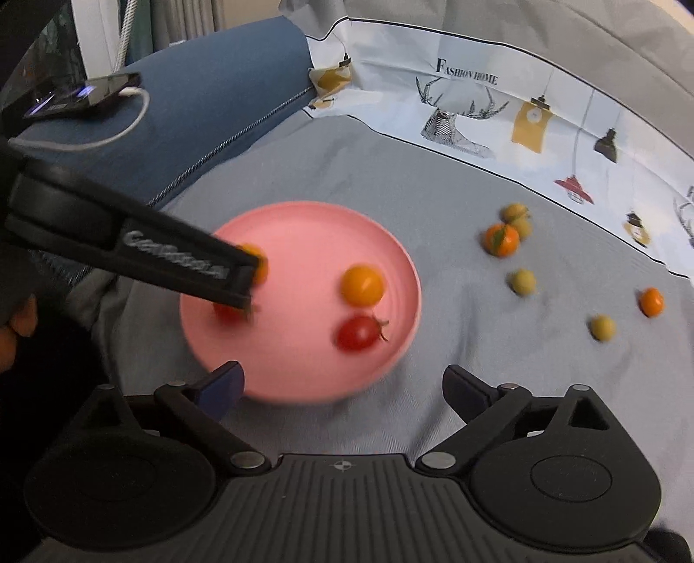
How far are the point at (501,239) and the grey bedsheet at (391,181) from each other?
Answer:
I get 15.7 cm.
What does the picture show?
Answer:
It shows a black gripper and a robot arm part near a pink plate of small red and orange produce, with more small round items scattered on grey fabric.
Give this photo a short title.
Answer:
Robot gripper over a pink plate
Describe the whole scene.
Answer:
A black gripper reaches over grey fabric where a round pink plate holds a few small red and orange fruits or vegetables. More small orange and greenish round items lie scattered to the right. Behind them is a white printed band with deer and lamps, and a blue cushioned edge with a phone and white cable is at the upper left.
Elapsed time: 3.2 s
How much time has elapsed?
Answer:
The elapsed time is 3.2 s.
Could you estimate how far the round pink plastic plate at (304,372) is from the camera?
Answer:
23.7 cm or so.
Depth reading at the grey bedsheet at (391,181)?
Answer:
About 39.3 cm from the camera.
